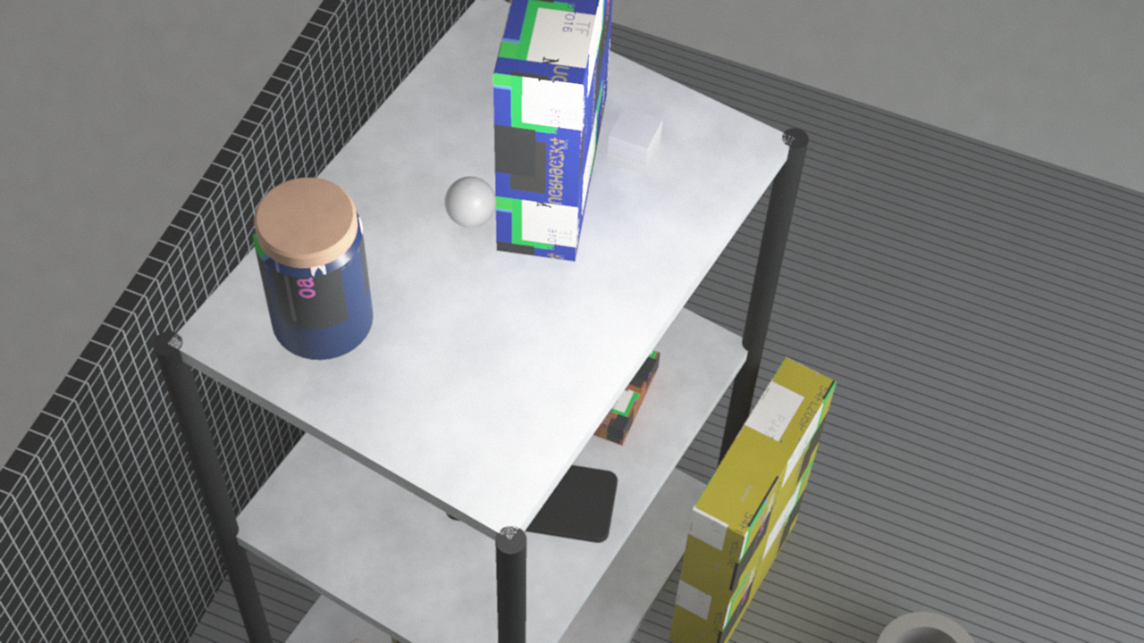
As seen in the photo, which lies farther from the camera: the box @ (750, 505) or the jar @ (314, 268)?
Answer: the box
How far does the point at (302, 291) lie from the point of view of this shot?
Answer: 120 centimeters
The point at (706, 579) or the ball @ (470, 202), which one's closer?
Answer: the ball @ (470, 202)
What distance separates the point at (1043, 617) from the camera?
Answer: 186 centimeters
What distance is the point at (490, 210) from the camera at?
Answer: 133 centimeters
